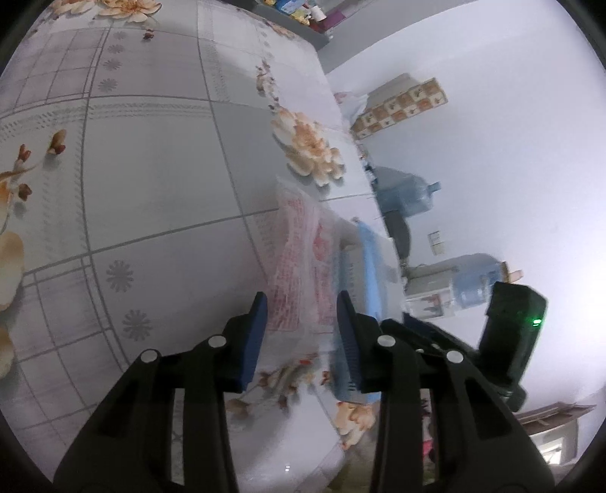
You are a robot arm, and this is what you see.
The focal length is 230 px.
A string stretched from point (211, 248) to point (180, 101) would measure 0.110m.
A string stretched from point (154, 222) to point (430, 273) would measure 1.870m.
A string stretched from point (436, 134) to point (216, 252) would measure 1.668m.
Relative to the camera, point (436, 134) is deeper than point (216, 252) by 1.158m.
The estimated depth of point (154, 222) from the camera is 0.102m.
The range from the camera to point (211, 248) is 0.124m.
